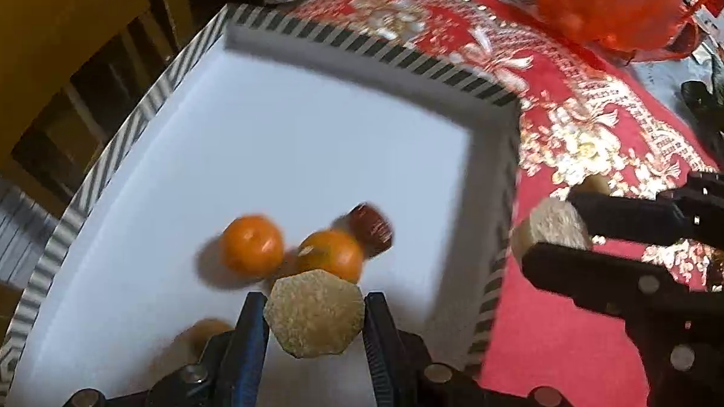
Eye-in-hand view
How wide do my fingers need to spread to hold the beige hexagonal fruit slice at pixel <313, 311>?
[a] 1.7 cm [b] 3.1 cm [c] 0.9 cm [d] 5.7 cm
b

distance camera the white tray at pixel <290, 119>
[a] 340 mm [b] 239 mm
b

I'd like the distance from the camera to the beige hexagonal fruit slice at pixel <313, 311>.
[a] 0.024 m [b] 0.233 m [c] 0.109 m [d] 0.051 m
c

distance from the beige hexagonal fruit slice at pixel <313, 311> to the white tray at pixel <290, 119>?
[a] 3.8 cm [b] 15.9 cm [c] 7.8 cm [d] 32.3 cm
b

